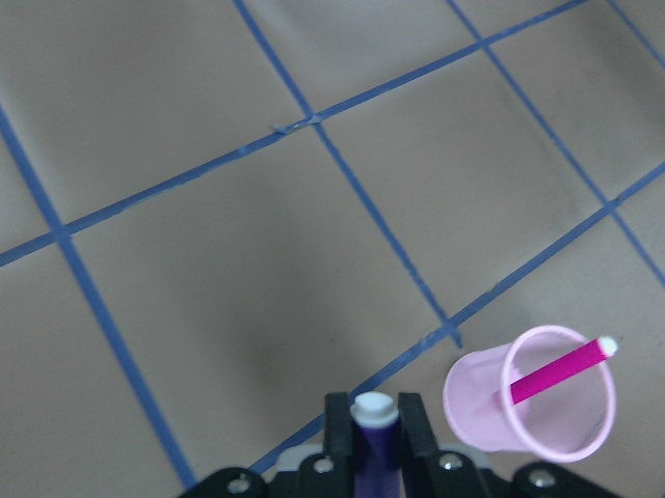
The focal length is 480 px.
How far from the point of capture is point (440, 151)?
502 mm

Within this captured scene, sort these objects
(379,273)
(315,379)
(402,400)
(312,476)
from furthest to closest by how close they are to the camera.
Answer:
(379,273), (315,379), (402,400), (312,476)

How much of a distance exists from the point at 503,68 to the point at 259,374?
444 millimetres

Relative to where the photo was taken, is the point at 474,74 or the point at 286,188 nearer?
the point at 286,188

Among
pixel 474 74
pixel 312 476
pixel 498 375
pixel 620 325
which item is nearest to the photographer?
pixel 312 476

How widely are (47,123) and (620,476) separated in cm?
59.2

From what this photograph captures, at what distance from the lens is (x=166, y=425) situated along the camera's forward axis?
35.7 cm

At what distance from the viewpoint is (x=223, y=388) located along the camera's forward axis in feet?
1.232

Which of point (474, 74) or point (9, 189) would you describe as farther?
point (474, 74)

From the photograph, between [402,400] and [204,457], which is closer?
[402,400]

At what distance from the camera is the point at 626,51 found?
0.628 metres

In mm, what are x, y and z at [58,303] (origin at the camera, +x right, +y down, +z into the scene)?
(-212, 40, 368)

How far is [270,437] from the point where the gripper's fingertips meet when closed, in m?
0.237

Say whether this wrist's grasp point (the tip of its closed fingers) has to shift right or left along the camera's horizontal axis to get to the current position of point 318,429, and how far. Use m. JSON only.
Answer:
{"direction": "left", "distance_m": 0.026}

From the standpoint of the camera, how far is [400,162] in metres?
0.485

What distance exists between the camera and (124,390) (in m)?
0.358

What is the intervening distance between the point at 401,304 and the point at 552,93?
33.5 centimetres

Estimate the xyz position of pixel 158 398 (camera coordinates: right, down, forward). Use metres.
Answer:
(-0.133, 0.111, 0.362)

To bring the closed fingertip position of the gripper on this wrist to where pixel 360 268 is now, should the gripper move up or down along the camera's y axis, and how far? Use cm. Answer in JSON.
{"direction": "up", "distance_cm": 4.2}

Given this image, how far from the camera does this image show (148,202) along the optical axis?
0.411 metres

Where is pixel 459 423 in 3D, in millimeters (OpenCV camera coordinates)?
(102, 142, 394)

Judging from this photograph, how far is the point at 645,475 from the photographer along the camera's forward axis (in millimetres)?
433

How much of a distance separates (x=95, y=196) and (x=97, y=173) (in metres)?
0.021

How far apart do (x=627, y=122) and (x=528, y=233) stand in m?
0.228

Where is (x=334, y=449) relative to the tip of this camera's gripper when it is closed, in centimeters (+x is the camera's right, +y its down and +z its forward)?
(-1.3, -0.7, -3.9)

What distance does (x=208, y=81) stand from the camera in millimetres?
465
